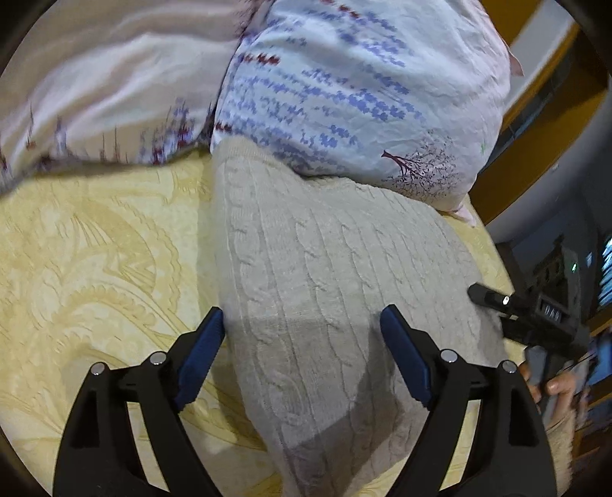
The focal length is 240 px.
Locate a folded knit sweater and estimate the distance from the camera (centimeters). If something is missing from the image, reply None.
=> x=344, y=306, 11.7 cm
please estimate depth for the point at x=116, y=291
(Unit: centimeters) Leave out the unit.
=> 10.8
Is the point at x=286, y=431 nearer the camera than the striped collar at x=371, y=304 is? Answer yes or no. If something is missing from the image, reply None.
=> None
